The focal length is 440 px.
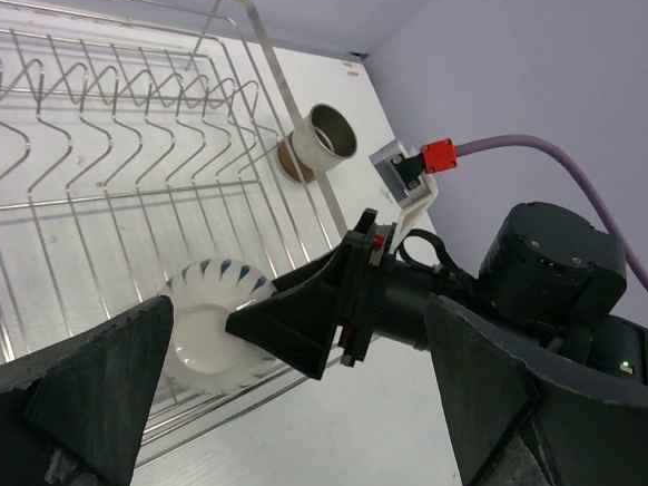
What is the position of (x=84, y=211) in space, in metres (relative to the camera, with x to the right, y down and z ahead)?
(-0.220, -0.029, 0.393)

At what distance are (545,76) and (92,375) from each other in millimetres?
747

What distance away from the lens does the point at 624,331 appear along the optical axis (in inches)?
11.21

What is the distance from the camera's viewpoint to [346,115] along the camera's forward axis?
73.0 cm

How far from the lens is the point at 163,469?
0.357 meters

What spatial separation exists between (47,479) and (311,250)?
1.576 feet

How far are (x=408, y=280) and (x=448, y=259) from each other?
0.104 feet

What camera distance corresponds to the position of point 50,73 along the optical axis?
0.421 metres

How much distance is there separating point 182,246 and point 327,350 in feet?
0.751

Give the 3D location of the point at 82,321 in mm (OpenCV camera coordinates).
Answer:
(-203, 66, 359)

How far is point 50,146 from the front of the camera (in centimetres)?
39.5

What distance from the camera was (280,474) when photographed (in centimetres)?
42.2

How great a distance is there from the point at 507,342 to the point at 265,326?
223 millimetres

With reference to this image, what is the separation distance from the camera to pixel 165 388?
382 millimetres

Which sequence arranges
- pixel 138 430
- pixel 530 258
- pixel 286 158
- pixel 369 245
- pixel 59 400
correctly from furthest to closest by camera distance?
pixel 286 158, pixel 369 245, pixel 530 258, pixel 138 430, pixel 59 400

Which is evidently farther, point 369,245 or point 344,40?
point 344,40

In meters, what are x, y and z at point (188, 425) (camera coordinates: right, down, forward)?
(-0.122, 0.164, 0.384)

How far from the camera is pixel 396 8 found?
2.485 ft

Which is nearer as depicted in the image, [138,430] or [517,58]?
[138,430]

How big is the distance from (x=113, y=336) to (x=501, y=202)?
0.729 m

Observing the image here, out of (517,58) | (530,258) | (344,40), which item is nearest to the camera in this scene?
(530,258)

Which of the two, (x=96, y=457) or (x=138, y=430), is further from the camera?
(x=138, y=430)

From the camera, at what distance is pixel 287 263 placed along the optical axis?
525mm
